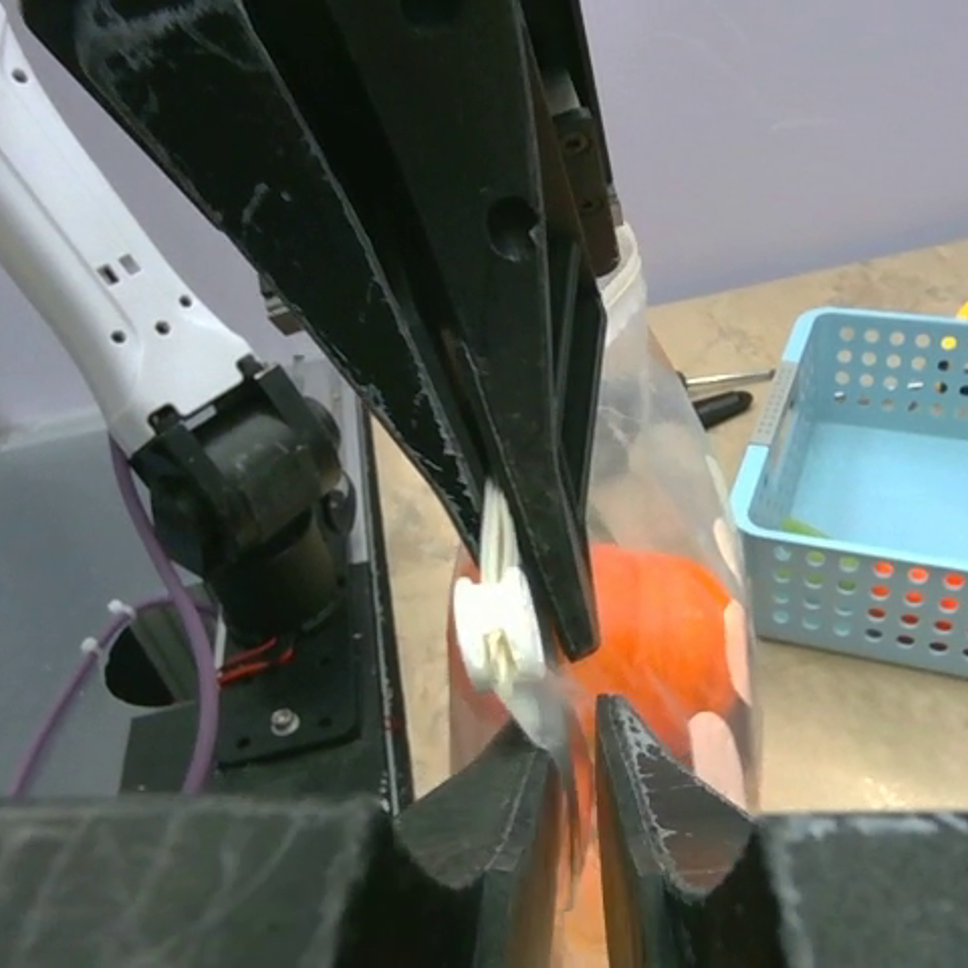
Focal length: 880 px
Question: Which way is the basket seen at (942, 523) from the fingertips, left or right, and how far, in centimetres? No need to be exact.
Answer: Right: 21 cm

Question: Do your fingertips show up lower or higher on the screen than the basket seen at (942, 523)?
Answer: Lower

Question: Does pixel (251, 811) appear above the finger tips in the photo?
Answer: No

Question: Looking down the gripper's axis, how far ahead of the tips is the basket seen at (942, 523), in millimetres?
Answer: Approximately 275 mm

